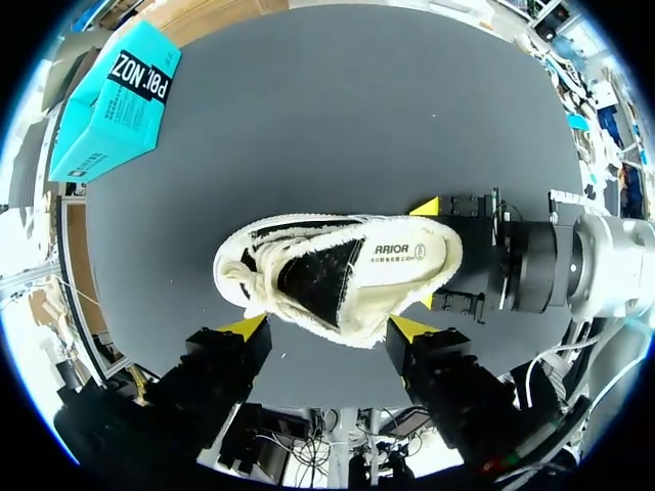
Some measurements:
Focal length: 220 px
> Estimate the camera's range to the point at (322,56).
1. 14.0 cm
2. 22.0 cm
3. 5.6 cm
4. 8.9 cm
2.
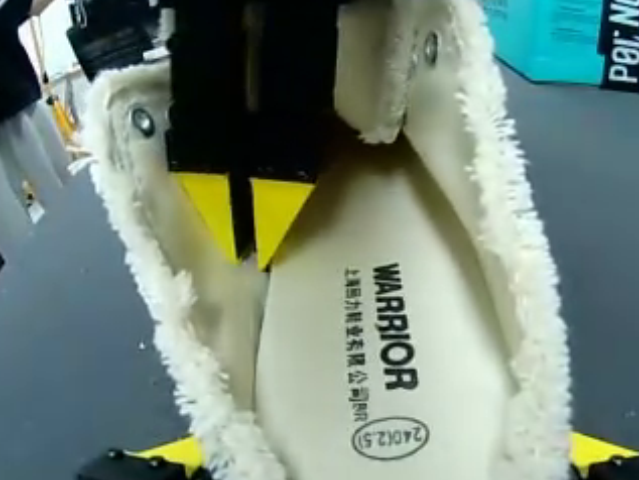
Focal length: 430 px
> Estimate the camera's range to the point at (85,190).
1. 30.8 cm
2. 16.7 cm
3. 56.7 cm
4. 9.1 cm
1.
